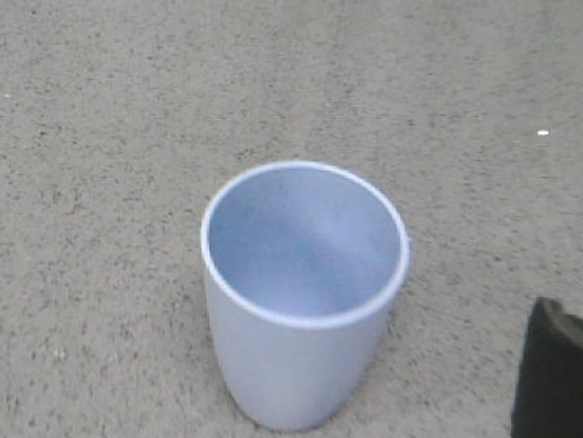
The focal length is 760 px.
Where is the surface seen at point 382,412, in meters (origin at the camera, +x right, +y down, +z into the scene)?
(0.042, 0.089, 0.362)

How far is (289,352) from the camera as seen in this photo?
0.910 ft

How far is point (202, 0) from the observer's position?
0.58 meters

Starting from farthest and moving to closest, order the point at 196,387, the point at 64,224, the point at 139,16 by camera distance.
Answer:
the point at 139,16, the point at 64,224, the point at 196,387

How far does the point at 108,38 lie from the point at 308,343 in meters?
0.34

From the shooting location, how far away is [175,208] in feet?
1.43

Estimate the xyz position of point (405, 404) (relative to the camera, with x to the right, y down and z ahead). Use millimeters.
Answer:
(53, 86, 365)

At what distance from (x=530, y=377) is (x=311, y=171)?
0.727ft

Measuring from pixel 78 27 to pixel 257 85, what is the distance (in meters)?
0.14

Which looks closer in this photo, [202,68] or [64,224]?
[64,224]

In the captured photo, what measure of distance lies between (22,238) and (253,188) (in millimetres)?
166

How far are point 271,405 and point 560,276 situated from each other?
18.9 cm

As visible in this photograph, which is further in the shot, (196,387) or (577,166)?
(577,166)

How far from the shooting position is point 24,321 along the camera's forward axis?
37.7 cm

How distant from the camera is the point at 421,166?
47.4 centimetres

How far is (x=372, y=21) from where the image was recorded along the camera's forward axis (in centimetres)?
57.8

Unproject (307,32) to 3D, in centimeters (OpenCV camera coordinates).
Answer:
(1.2, -13.8, 56.2)

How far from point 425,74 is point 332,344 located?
312 millimetres

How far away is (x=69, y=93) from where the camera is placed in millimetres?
495

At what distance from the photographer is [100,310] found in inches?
15.16

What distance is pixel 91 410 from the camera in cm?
34.9

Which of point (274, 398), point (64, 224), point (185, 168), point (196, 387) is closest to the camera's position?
point (274, 398)

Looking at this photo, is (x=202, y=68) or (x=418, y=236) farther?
(x=202, y=68)
